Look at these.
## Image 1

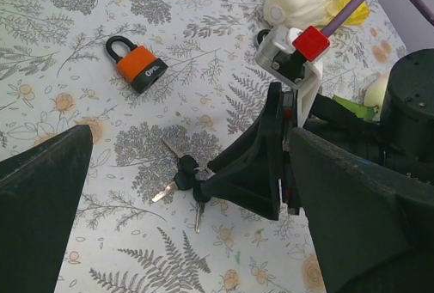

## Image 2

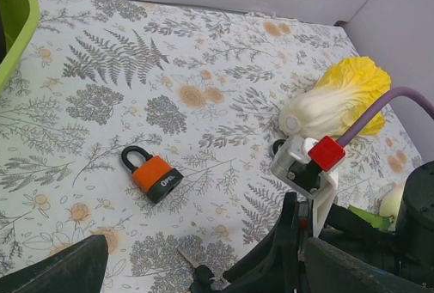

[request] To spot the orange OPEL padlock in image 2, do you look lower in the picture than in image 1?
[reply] Yes
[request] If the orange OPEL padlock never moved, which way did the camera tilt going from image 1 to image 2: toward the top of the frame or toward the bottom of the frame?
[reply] Toward the top of the frame
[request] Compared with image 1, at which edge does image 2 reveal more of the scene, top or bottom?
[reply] Top
